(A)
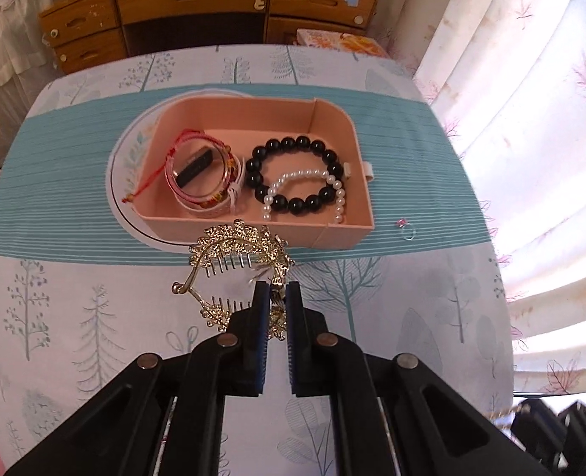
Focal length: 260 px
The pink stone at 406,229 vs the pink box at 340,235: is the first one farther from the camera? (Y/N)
Y
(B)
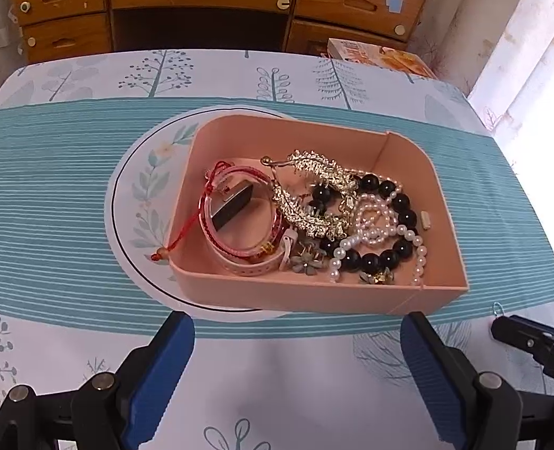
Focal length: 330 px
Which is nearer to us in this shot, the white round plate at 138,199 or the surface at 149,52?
white round plate at 138,199
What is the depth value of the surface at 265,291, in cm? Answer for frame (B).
16.6
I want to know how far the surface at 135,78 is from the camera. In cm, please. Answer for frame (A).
26.1
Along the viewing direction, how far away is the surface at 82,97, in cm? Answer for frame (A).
23.8
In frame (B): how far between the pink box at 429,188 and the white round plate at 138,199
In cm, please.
21.2
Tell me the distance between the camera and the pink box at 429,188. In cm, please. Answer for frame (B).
21.6
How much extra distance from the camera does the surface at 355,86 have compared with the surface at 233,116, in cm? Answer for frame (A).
8.0
